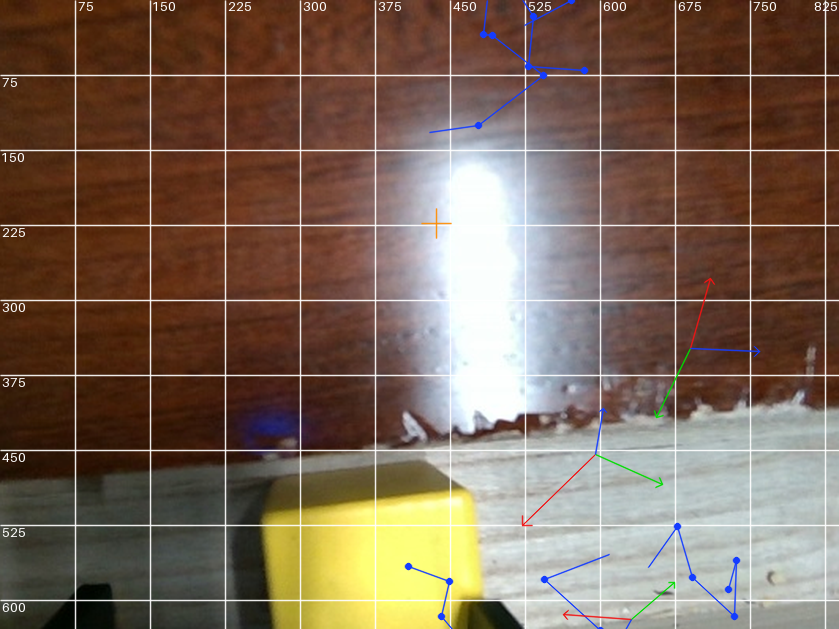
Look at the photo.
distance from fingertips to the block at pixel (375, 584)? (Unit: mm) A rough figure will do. That's about 30 mm.
